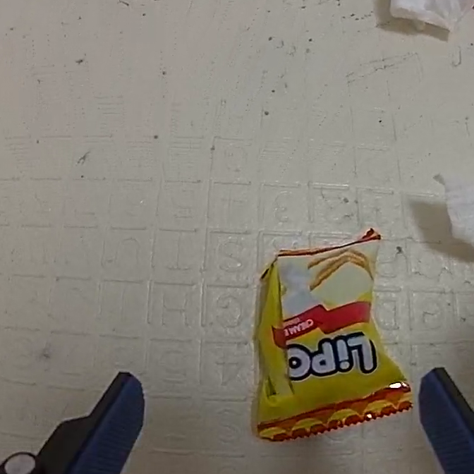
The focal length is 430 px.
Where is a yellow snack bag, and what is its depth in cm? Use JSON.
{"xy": [324, 341], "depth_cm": 16.6}
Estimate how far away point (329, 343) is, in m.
0.166
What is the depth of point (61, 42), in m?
0.217
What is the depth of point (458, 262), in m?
0.211
